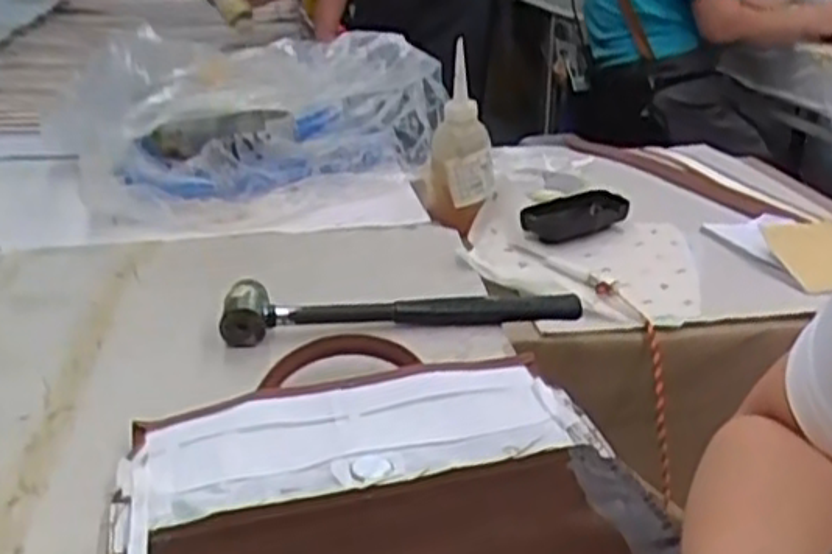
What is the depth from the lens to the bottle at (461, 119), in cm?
83.5
